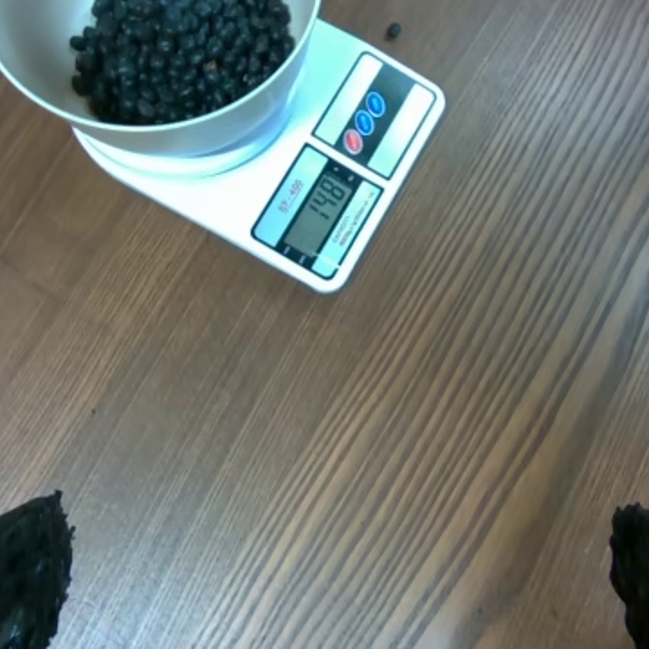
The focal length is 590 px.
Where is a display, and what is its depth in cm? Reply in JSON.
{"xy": [330, 191], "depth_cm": 35.2}
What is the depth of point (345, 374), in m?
0.352
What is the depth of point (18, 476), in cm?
33.3
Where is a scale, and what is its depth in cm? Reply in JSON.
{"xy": [291, 195], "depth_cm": 34.6}
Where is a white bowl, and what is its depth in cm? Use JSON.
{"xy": [26, 27], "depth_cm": 29.6}
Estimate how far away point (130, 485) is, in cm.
33.5
